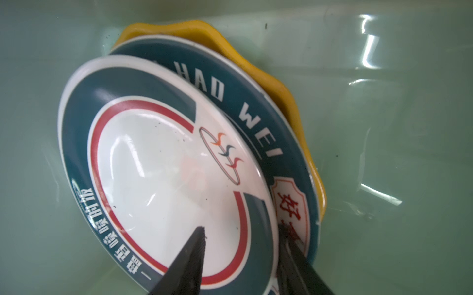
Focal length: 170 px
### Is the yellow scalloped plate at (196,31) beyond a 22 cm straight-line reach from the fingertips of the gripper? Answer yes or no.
no

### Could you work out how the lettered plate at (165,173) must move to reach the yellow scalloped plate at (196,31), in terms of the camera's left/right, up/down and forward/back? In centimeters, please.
2.9 cm right; 7.0 cm up; 3.1 cm back

